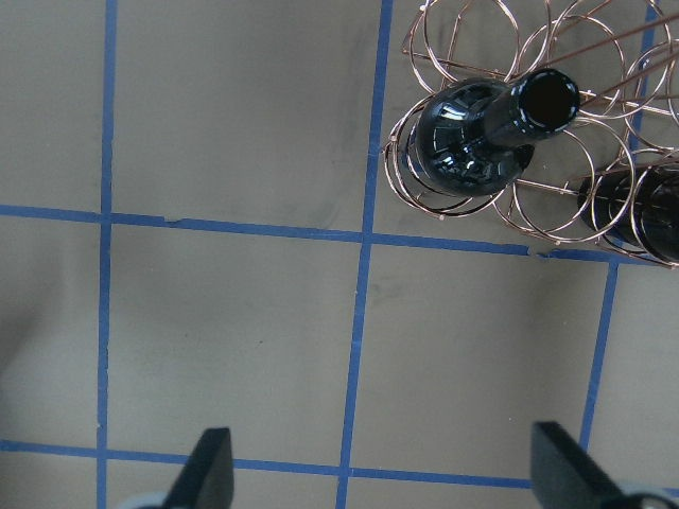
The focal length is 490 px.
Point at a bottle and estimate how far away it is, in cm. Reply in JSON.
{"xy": [480, 127], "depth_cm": 25.5}
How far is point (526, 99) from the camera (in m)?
0.200
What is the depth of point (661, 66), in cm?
43.3
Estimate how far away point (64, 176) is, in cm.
45.3
